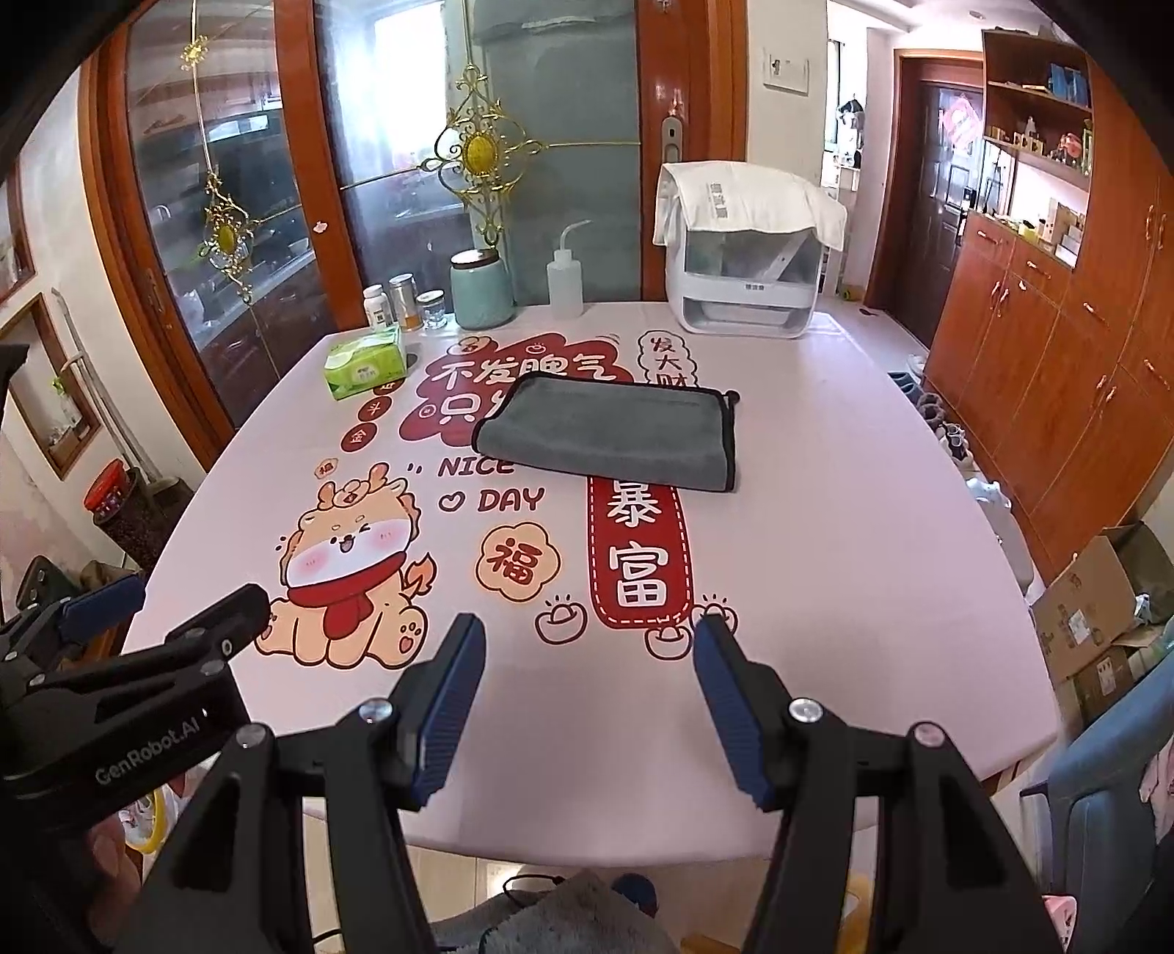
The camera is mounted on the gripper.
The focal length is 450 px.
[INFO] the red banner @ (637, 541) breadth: 97 millimetres.
